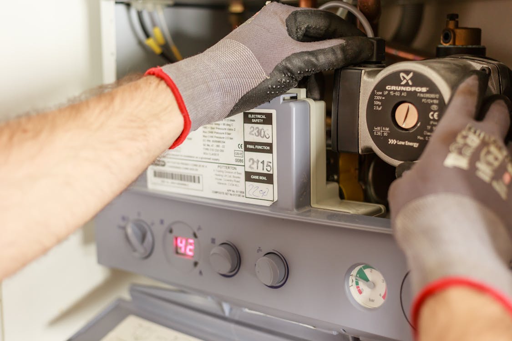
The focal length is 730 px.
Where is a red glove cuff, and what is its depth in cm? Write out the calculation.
Pixel: (179, 102)
Endpoints: (158, 67), (185, 137)
Apparent size = sqrt((185 - 158)^2 + (137 - 67)^2) = 75 px
True size ≈ 7.4 cm
Distance from the camera = focal length * true size / apparent size = 730 * 7.4 / 75 = 72.0 cm
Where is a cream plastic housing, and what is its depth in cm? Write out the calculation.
Pixel: (319, 171)
Endpoints: (296, 88), (346, 212)
Apparent size = sqrt((346 - 296)^2 + (212 - 88)^2) = 134 px
True size ≈ 14.4 cm
Distance from the camera = focal length * true size / apparent size = 730 * 14.4 / 134 = 78.4 cm
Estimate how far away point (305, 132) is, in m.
0.767
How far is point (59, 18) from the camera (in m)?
0.893
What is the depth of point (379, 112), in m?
0.718
